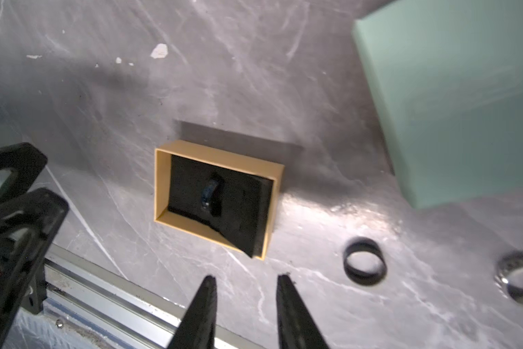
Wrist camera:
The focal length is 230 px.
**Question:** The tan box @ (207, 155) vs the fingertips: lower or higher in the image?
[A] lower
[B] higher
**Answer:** B

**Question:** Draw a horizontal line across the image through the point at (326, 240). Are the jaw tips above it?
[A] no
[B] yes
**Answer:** A

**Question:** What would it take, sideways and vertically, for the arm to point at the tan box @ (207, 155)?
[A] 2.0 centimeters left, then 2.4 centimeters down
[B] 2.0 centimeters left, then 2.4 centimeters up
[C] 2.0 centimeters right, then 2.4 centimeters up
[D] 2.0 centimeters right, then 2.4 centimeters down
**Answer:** B

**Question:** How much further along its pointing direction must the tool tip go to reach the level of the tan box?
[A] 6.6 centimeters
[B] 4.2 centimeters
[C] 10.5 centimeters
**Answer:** A

